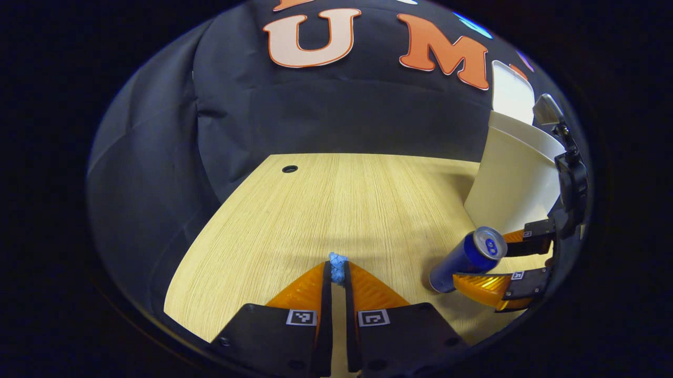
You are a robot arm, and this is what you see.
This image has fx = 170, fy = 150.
**Question:** Out of pixel (441, 105) and pixel (332, 227), which is closer in? Reply in plain English.
**Answer:** Measured from the camera, the closer of pixel (441, 105) and pixel (332, 227) is pixel (332, 227).

**Question:** please estimate depth for pixel (281, 210)
Reply in plain English.
**Answer:** The distance from the camera to pixel (281, 210) is 0.404 metres.

**Question:** Say the depth of pixel (288, 113). Reply in plain English.
**Answer:** Pixel (288, 113) lies at roughly 0.513 metres from the camera.

**Question:** How far away from the viewer does pixel (450, 255) sit? Reply in plain English.
**Answer:** Relative to the camera, pixel (450, 255) sits at a depth of 0.160 metres.

**Question:** For this image, determine the depth of pixel (475, 165). Reply in plain English.
**Answer:** The camera is separated from pixel (475, 165) by 0.559 metres.

**Question:** Where along the depth axis is pixel (403, 88), counting from the camera? Reply in plain English.
**Answer:** Pixel (403, 88) sits 0.412 metres from the camera.

